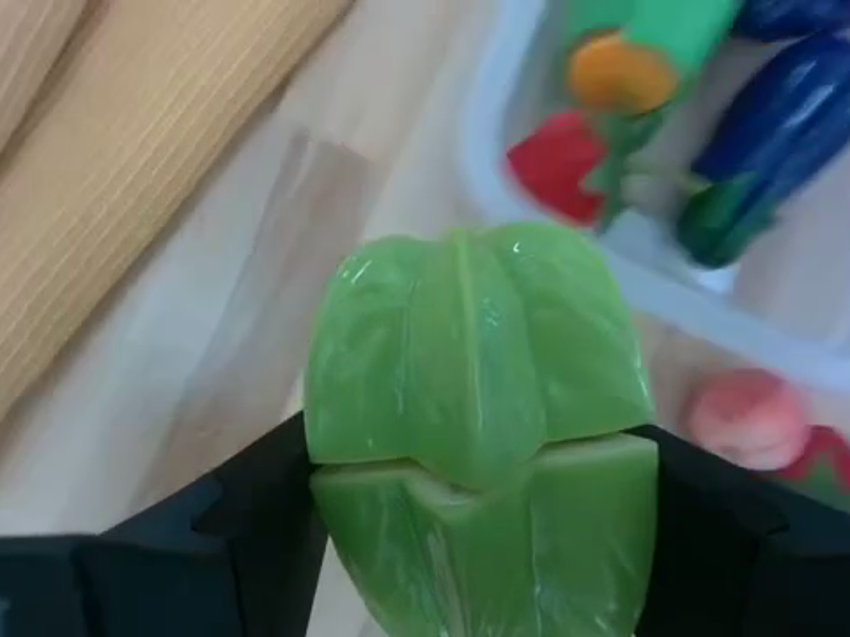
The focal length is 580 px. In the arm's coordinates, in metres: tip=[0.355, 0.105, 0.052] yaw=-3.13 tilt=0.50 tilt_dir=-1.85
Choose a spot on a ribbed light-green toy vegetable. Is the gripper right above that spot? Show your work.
Ribbed light-green toy vegetable: pixel (480, 416)
Where the gripper would land: (452, 424)
Gap right in the image ≈ -0.005 m, ignoring height (the point only appears right of the landing spot because of the viewpoint)
Gap up in the image ≈ 0.002 m
Image right, in the arm's axes = (cos(yaw), sin(yaw)) = (cos(-3.13), sin(-3.13)) = (-1.000, -0.012)
Image up, in the arm's axes = (-sin(yaw), cos(yaw)) = (0.012, -1.000)
Move = gap right × image right + gap up × image up = -0.005 × (-1.000, -0.012) + 0.002 × (0.012, -1.000) = (0.005, -0.002) m
Target = tip + move = (0.355, 0.105) + (0.005, -0.002) = (0.360, 0.103) m
Distance to move = √(0.005² + (-0.002)²) = 0.005 m
Lined up (within 0.02 m)? 0.005 < 0.02, so yes
